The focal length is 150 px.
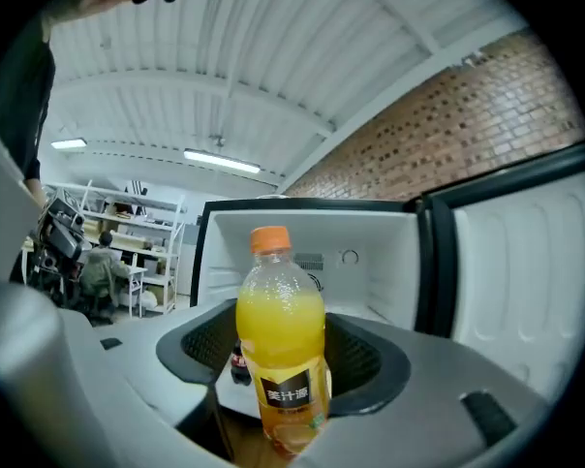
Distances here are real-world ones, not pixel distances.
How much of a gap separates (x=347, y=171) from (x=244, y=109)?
1.508m

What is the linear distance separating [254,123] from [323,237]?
2143mm

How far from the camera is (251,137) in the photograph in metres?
1.968

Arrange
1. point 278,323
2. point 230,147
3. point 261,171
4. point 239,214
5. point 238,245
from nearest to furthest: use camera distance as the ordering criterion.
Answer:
1. point 278,323
2. point 239,214
3. point 238,245
4. point 230,147
5. point 261,171

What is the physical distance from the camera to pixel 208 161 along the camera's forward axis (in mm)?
1889

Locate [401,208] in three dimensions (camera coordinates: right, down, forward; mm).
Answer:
(187, -42, 218)

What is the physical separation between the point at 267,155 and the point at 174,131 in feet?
5.406

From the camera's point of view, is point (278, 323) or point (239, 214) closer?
point (278, 323)

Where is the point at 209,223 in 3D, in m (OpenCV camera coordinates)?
(-0.169, -0.022, 0.271)

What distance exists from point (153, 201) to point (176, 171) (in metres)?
0.969

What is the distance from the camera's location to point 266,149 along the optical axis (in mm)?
2251

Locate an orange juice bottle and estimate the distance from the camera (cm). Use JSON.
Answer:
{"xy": [280, 324], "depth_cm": 7.3}

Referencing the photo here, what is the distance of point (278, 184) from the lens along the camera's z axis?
3.066 metres

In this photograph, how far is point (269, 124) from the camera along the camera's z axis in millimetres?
1740

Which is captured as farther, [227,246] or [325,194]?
[325,194]

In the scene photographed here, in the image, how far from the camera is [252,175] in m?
2.875

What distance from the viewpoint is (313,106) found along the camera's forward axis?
1443 millimetres

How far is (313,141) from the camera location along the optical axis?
202.5 cm
